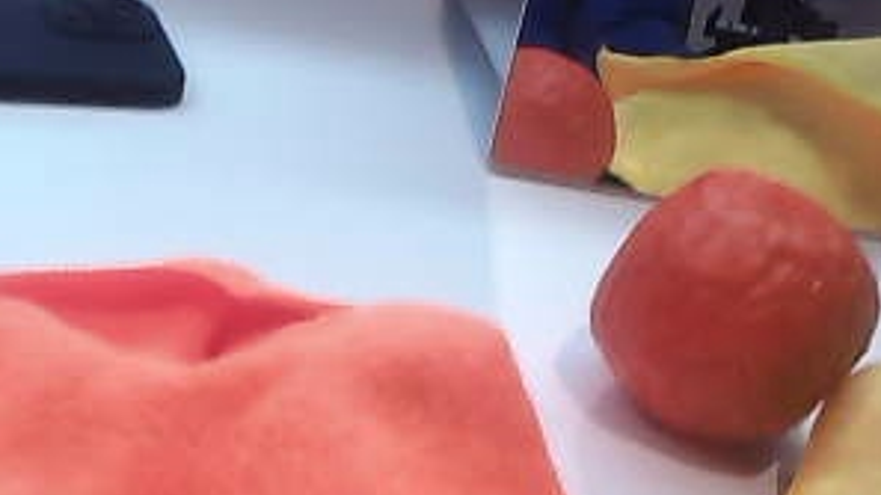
**Question:** Which is farther away in this picture, the orange fruit seen at [740, 297] or the yellow rag seen at [837, 114]?
**Answer:** yellow rag

**Question:** Is the orange fruit seen at [740, 297] more than 0.05 metres in width?
**Answer:** Yes

